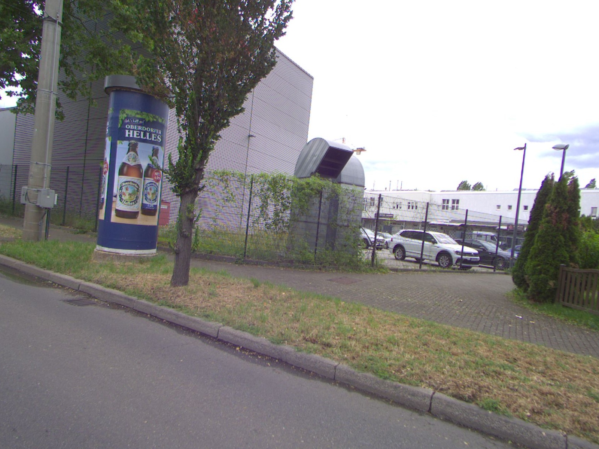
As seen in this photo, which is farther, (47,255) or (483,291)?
(483,291)

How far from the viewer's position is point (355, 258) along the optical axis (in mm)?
12946

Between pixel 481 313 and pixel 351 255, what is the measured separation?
207 inches

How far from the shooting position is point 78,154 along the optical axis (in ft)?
68.9

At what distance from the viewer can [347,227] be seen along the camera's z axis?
41.0 feet

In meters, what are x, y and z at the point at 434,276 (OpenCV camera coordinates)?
(4.93, 1.83, 13.55)

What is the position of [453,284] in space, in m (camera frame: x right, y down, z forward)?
(5.12, 1.91, 12.27)

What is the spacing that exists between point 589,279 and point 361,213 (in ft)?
21.1

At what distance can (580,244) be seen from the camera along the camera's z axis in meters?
9.56

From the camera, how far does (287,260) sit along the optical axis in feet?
38.6

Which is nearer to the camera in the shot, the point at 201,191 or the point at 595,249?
the point at 201,191

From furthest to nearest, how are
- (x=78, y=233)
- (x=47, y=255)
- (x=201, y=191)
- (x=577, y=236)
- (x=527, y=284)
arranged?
(x=78, y=233) → (x=527, y=284) → (x=577, y=236) → (x=47, y=255) → (x=201, y=191)

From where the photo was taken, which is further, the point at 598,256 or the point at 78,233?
the point at 78,233

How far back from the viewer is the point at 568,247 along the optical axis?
376 inches

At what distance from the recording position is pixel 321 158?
492 inches

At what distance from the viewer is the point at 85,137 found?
20593 millimetres

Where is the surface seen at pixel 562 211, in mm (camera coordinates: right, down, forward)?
(6833, -309, 9663)

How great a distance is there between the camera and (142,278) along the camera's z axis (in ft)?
22.7

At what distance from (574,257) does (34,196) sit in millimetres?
14601

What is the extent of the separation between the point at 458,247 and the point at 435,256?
111 cm

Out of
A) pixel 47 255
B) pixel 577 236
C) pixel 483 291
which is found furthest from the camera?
pixel 483 291

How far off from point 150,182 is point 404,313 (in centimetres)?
639

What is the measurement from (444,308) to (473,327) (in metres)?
1.36
